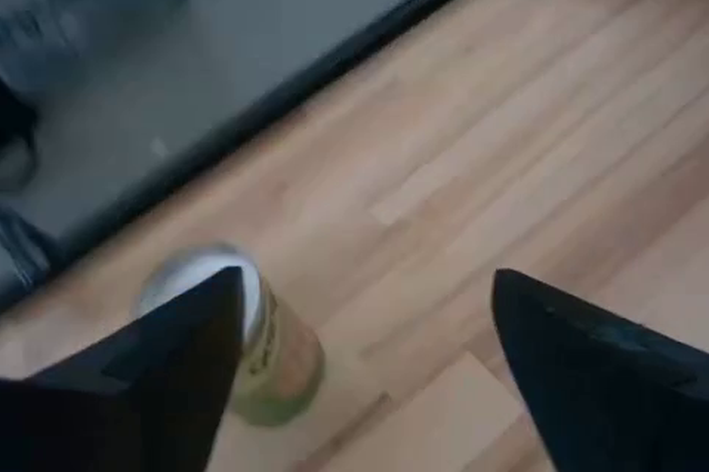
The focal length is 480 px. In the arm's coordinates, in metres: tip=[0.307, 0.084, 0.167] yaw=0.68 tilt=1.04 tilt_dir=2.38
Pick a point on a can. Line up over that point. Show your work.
Can: pixel (279, 376)
Going straight down, the gripper lands at: (430, 461)
Error right in the picture ≈ -0.068 m
Error up in the picture ≈ 0.032 m
Picture right, in the arm's axes = (cos(yaw), sin(yaw)) = (cos(0.68), sin(0.68)) = (0.778, 0.629)
Picture up, in the arm's axes = (-sin(yaw), cos(yaw)) = (-0.629, 0.778)
Move = error right × picture right + error up × picture up = -0.068 × (0.778, 0.629) + 0.032 × (-0.629, 0.778) = (-0.073, -0.018) m
Goal = tip + move = (0.307, 0.084) + (-0.073, -0.018) = (0.234, 0.066) m
Length of the move = √((-0.073)² + (-0.018)²) = 0.075 m
Lined up before the move (within 0.02 m)? 0.075 ≥ 0.02, so no
